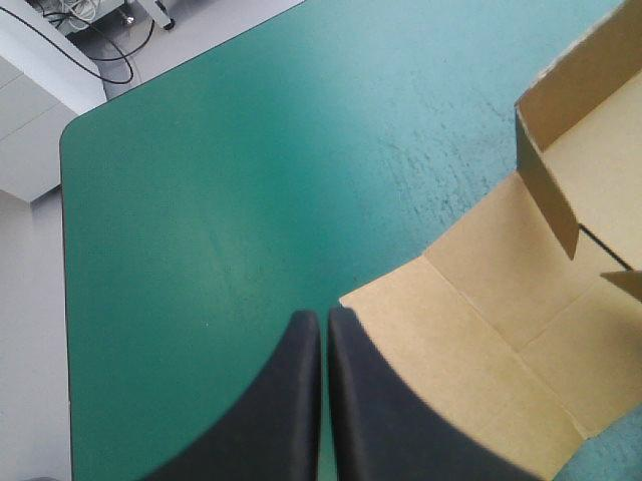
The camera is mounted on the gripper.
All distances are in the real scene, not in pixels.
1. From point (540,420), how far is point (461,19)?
15.9 in
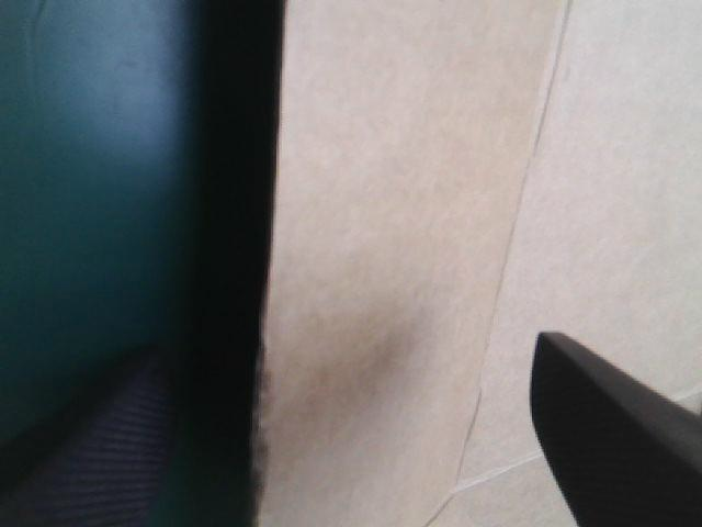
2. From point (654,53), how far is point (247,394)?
6.4 in
